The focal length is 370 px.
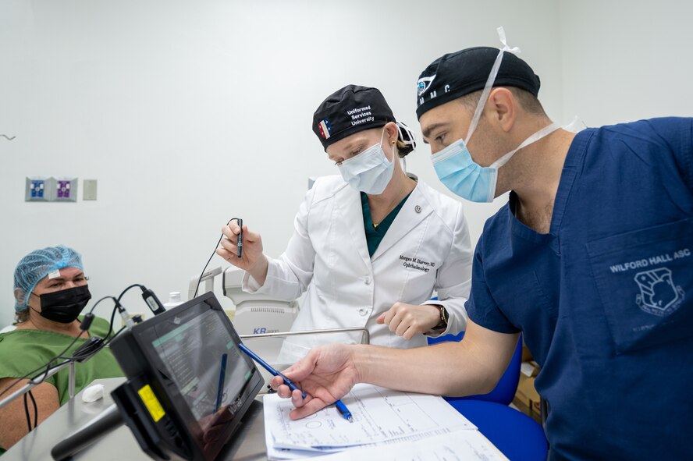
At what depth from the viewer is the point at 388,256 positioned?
4.25ft

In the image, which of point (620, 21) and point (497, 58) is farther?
point (620, 21)

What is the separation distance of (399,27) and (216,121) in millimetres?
1326

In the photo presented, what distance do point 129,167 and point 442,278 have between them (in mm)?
1950

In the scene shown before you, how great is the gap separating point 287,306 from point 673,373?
151 cm

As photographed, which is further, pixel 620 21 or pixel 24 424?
pixel 620 21

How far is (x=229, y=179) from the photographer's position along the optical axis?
2.30 meters

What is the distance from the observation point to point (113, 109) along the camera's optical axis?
2203 millimetres

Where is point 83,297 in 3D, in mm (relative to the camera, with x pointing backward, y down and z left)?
(-1704, 308, 1207)

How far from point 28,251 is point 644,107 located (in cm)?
350

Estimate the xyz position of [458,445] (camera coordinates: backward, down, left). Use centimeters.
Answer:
(-59, 34, -18)

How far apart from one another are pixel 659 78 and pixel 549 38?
2.94 feet

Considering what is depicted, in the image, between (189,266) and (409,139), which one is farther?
(189,266)

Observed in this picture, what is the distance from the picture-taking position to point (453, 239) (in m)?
1.31

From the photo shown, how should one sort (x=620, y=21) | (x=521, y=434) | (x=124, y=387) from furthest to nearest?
(x=620, y=21), (x=521, y=434), (x=124, y=387)

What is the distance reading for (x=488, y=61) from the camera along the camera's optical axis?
0.80 m

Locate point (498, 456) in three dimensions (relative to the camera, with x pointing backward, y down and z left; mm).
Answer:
(-562, 342, -230)

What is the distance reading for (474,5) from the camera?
2.49 metres

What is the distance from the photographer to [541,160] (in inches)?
31.4

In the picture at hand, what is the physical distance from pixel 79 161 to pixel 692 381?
2.74 metres

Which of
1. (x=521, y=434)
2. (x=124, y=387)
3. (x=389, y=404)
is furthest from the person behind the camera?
(x=521, y=434)

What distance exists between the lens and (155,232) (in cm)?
225

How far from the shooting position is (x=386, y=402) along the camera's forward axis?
2.50 ft
